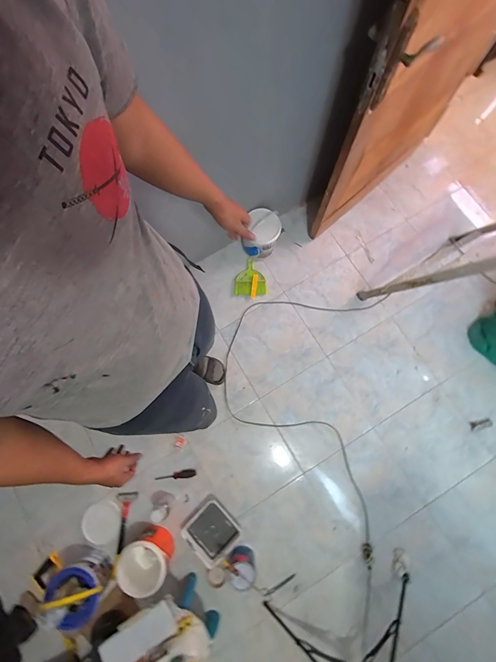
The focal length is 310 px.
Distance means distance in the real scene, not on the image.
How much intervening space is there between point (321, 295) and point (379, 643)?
1.439m

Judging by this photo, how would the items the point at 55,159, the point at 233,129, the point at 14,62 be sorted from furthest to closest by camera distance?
the point at 233,129, the point at 55,159, the point at 14,62

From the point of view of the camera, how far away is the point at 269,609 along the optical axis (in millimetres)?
1292

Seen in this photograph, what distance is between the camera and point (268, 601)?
133.4cm

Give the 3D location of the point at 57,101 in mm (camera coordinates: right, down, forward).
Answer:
(-122, -147, 198)

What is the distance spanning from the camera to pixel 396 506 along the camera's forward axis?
4.517 feet

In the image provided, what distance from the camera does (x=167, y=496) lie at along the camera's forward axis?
1.408 m

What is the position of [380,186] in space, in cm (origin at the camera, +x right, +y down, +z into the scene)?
(72.7, -79.2, 169.8)

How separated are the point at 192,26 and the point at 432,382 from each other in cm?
167.0

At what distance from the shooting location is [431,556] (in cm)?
135.4

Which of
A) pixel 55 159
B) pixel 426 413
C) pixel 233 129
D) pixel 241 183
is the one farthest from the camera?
pixel 426 413

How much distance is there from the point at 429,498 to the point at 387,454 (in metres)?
0.242

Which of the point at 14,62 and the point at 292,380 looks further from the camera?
the point at 292,380

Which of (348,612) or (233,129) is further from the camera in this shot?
(348,612)

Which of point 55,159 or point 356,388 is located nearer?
point 55,159

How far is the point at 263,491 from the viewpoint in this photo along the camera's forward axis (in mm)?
1413

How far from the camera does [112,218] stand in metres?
0.261

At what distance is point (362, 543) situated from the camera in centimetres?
134.9

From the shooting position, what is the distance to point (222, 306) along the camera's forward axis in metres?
1.612

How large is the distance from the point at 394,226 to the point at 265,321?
2.919ft

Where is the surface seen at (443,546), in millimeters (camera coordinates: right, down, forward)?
(863, 951, 1363)

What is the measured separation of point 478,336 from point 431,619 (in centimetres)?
126.1

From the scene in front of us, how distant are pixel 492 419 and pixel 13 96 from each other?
189.2 cm
